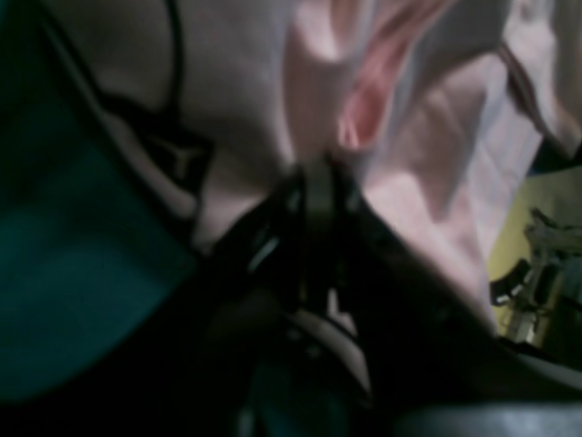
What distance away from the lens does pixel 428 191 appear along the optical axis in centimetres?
15.6

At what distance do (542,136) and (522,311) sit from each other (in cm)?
191.7

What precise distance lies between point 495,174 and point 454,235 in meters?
0.07

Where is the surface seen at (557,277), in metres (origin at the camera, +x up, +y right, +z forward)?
(-0.332, 1.499, 1.857)

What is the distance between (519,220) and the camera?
174.5 cm

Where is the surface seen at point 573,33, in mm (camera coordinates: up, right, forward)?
(134, 205, 237)

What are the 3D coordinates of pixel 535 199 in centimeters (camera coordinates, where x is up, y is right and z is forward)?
(10.6, 134.8, 183.0)

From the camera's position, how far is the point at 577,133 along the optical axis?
0.24 m

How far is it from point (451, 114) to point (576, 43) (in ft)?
0.59

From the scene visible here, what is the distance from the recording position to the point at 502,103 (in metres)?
0.20

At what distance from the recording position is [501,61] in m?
0.20

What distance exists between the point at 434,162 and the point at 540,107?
0.408ft

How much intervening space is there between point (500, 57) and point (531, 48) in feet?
0.10

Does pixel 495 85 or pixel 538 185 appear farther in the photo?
pixel 538 185

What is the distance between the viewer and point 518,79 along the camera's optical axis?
20.6cm

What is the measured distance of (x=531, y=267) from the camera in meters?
1.79

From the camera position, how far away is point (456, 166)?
156mm

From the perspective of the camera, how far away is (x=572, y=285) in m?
2.09

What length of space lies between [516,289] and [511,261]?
0.14 meters
